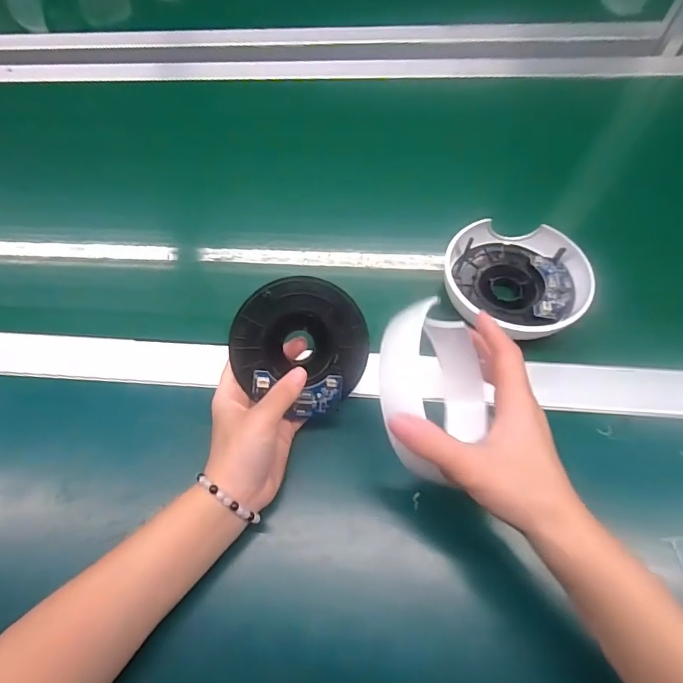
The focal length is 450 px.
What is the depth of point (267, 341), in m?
0.329
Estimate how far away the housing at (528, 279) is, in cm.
40.2
